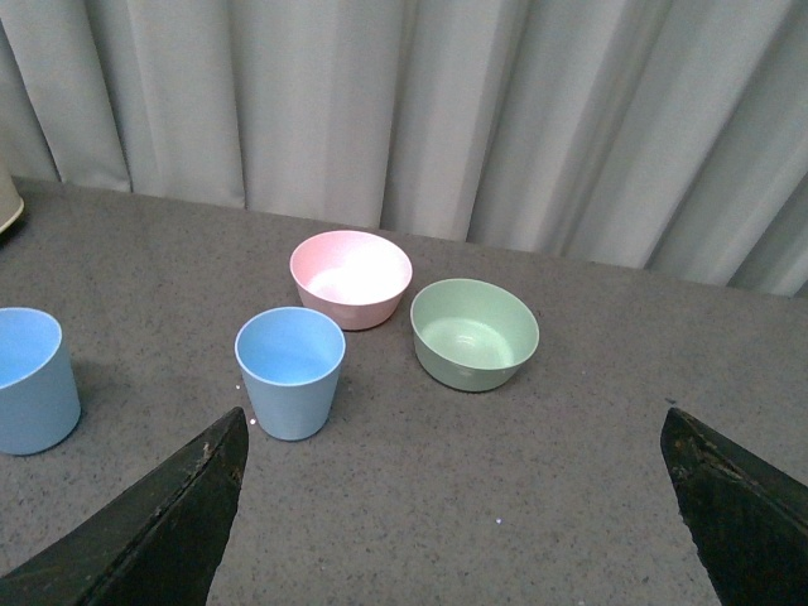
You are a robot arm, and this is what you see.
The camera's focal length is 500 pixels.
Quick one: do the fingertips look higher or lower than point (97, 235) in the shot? lower
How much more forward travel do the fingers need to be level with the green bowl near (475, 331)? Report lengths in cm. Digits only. 35.4
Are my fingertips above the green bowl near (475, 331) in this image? no
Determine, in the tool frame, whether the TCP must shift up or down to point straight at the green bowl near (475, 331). down
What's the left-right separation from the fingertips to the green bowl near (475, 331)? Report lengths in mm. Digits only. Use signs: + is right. 62
